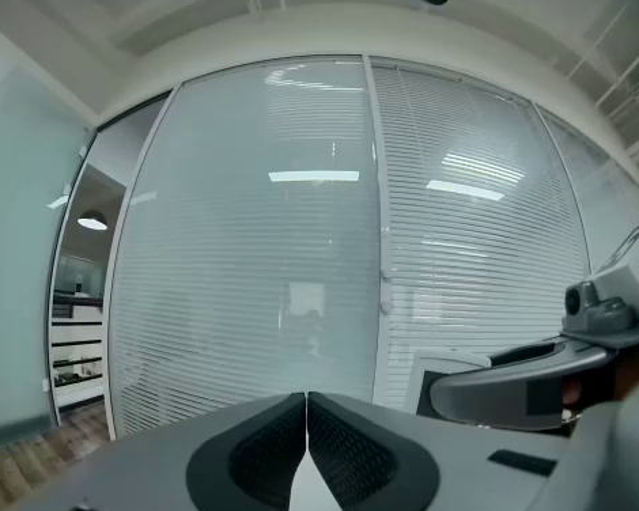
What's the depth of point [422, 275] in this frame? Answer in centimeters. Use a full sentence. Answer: Point [422, 275] appears at a camera distance of 60.7 cm.
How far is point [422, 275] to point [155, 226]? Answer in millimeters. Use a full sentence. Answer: Point [422, 275] and point [155, 226] are 1010 mm apart.
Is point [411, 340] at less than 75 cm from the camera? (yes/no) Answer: Yes
